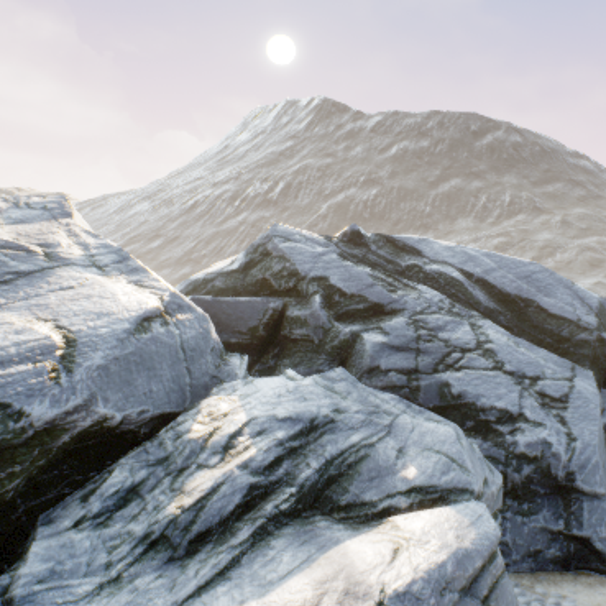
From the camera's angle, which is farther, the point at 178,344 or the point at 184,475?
the point at 178,344

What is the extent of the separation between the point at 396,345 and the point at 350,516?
6.13 m

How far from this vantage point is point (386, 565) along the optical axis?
20.9ft

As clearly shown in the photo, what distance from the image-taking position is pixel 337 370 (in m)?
11.4

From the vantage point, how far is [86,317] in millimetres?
9862

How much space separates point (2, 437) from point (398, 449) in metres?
5.45

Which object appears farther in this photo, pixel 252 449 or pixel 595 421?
pixel 595 421

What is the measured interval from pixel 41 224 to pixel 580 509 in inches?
540

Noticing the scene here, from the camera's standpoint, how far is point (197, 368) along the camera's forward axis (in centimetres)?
1083

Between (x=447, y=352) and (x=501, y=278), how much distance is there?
5169mm

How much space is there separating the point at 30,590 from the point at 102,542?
2.78ft

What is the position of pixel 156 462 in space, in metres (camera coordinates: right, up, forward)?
(-2.09, -2.32, 8.73)

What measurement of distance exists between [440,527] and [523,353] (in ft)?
25.8

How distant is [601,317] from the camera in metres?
16.7

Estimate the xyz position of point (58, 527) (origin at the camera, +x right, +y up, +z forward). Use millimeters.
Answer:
(-3101, -2872, 7973)

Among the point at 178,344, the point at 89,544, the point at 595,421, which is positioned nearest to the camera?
the point at 89,544

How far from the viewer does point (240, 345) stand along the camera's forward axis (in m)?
15.8

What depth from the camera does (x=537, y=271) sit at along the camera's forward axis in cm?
1794

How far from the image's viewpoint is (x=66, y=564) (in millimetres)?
7312

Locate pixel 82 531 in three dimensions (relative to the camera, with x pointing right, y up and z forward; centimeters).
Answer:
(-274, -287, 781)

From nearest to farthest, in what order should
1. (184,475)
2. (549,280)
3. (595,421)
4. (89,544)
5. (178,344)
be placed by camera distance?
(89,544) < (184,475) < (178,344) < (595,421) < (549,280)

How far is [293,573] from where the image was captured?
657cm

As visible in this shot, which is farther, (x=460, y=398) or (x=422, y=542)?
(x=460, y=398)
